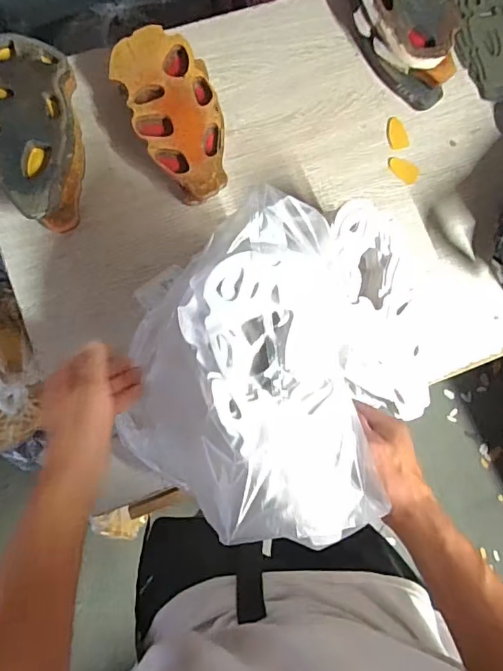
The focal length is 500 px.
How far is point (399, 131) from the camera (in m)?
0.710
